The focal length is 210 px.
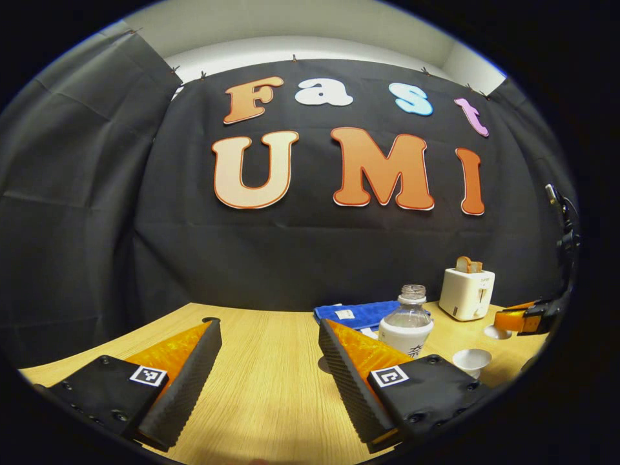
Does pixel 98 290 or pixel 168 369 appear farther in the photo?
pixel 98 290

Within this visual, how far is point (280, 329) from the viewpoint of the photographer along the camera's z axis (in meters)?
0.497

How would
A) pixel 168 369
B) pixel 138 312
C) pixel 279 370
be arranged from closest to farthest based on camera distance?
pixel 168 369
pixel 279 370
pixel 138 312

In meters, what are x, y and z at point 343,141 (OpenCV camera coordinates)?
(0.129, -0.354, 0.647)

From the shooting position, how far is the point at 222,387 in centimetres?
21.8

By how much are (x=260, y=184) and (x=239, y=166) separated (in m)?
0.111

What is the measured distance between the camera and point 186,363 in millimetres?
70

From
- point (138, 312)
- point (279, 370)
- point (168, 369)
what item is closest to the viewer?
point (168, 369)

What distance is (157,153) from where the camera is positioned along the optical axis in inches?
24.72

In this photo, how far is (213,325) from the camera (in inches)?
4.80

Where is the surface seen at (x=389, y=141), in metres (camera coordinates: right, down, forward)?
(0.304, -0.366, 0.642)

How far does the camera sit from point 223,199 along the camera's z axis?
64.9 cm

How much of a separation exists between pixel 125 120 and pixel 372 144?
96.6 cm

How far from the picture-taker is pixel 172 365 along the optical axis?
6.4 cm

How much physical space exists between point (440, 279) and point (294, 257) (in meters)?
0.548

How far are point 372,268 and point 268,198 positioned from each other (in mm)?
429

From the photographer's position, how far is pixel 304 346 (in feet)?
1.326

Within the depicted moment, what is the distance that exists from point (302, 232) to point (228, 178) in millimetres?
331

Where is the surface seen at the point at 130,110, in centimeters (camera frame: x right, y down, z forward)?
(-69.8, -60.6, 45.5)

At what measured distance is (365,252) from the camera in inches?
25.65

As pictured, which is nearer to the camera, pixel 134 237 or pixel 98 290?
pixel 98 290

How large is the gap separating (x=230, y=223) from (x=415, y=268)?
0.652m
